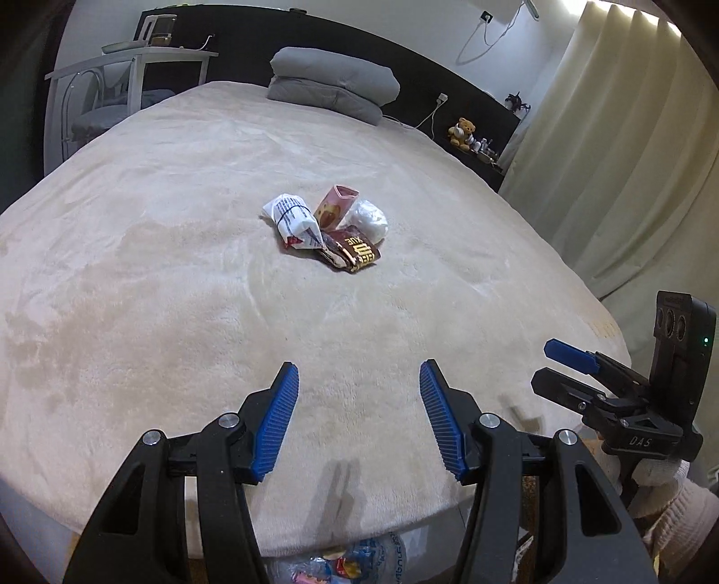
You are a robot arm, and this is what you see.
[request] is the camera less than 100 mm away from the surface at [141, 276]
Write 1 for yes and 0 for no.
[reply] 0
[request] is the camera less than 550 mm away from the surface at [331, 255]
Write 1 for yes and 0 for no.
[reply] 1
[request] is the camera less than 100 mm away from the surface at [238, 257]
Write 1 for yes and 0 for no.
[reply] 0
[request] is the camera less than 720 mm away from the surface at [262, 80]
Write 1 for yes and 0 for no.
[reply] 0
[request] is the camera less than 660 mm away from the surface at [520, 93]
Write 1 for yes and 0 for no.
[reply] 0
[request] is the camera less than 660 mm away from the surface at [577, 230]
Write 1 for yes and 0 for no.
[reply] 0
